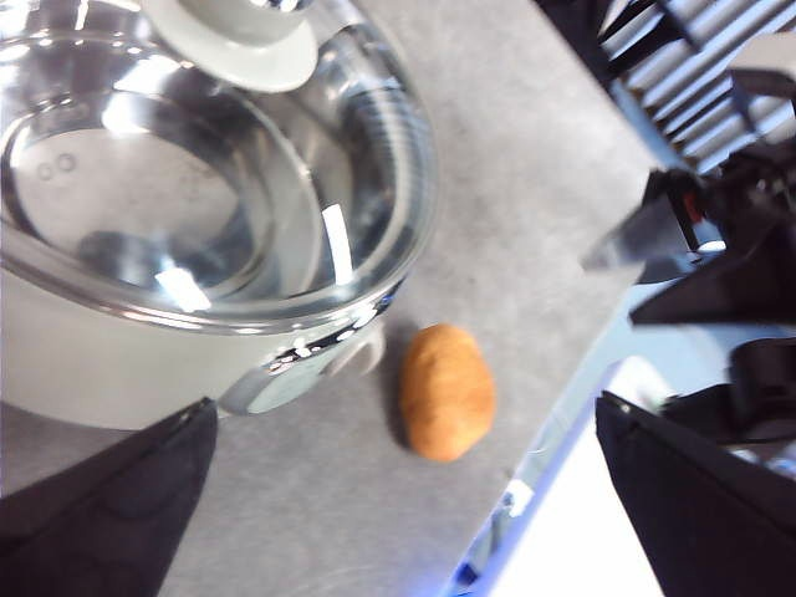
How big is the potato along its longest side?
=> 0.094 meters.
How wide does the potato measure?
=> I'd estimate 0.066 meters.
